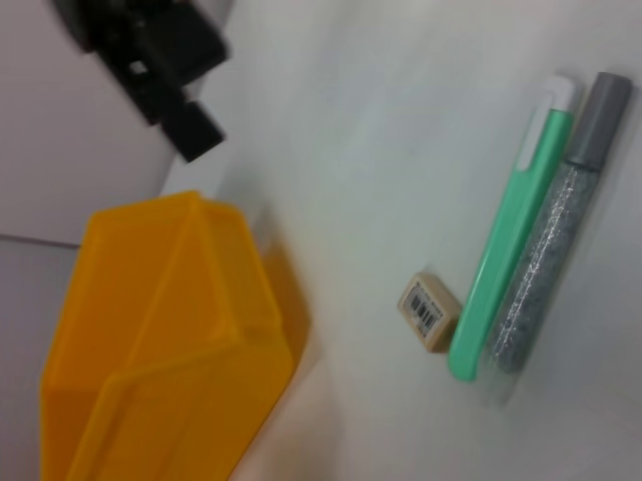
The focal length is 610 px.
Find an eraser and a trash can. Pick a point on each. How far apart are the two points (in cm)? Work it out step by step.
Eraser: at (431, 312), depth ≈ 27.0 cm
Trash can: at (162, 342), depth ≈ 48.7 cm
Difference in the image plane ≈ 17.9 cm
Depth difference = 48.7 − 27.0 = 21.7 cm
Straight-line distance = √(difference in the image plane² + depth difference²) = √(17.9² + 21.7²) = 28.1 cm
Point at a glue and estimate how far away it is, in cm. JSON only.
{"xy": [557, 261], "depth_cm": 22.4}
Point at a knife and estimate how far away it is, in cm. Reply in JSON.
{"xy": [512, 230], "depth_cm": 23.7}
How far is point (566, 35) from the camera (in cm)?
24.2
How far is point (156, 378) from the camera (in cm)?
32.5
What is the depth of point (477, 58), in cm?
28.3
